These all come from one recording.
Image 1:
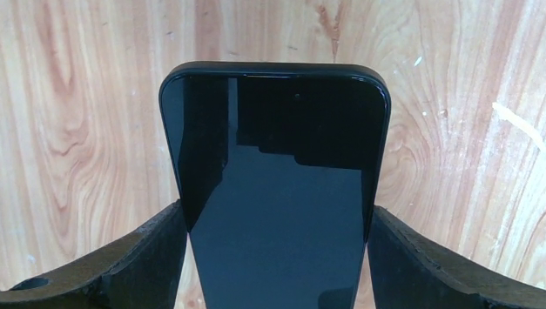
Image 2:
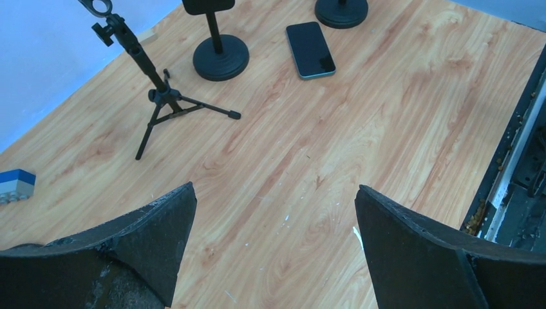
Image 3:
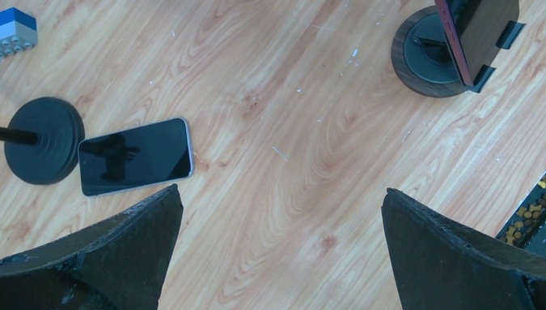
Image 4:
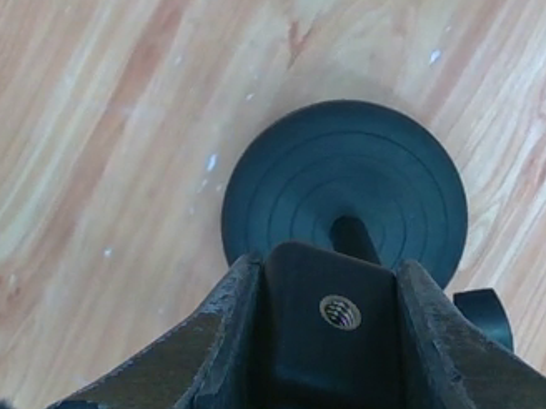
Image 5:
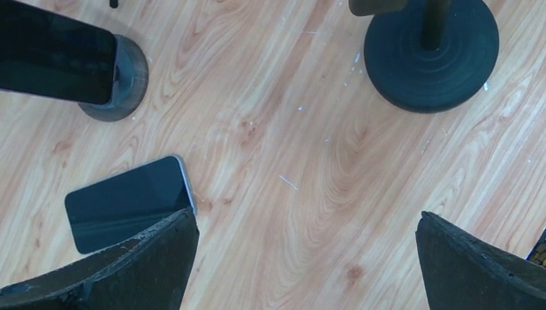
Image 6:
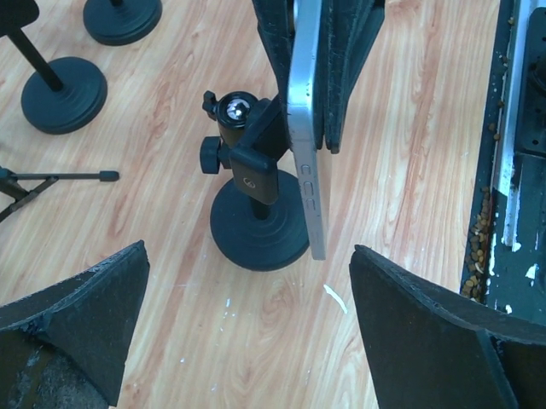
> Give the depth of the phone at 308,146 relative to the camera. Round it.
About 13 centimeters.
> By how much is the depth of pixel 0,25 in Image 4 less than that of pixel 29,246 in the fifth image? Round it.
9 centimeters.
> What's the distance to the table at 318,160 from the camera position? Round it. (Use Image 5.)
About 36 centimeters.
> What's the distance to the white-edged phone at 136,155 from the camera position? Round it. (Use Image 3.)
About 41 centimeters.
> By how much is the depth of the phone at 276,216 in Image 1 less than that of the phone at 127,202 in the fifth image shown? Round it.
28 centimeters.
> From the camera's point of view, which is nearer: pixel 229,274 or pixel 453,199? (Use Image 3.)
Pixel 453,199.
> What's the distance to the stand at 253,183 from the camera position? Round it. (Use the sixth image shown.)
About 19 centimeters.
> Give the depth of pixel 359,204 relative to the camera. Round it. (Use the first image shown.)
About 13 centimeters.
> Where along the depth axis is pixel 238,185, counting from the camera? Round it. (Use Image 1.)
About 13 centimeters.
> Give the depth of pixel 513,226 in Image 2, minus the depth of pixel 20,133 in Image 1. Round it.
14 centimeters.
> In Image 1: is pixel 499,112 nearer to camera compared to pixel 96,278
No.
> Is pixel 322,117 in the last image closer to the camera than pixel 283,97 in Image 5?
Yes.
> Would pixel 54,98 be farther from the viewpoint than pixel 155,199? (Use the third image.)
Yes.
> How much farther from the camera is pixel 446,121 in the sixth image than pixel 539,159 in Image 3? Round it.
12 centimeters.
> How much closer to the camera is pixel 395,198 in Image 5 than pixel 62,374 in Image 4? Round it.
5 centimeters.
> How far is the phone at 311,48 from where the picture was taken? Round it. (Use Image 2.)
About 55 centimeters.
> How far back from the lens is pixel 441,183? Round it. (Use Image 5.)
About 32 centimeters.
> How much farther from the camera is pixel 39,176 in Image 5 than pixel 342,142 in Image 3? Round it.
10 centimeters.
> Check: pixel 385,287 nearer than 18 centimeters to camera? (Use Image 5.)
No.
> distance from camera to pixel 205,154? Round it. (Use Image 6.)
About 26 centimeters.
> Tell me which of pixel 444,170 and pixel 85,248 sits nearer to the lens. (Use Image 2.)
Pixel 85,248.
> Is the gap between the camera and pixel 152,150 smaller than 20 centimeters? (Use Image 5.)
No.
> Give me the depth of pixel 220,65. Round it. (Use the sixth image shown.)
About 47 centimeters.
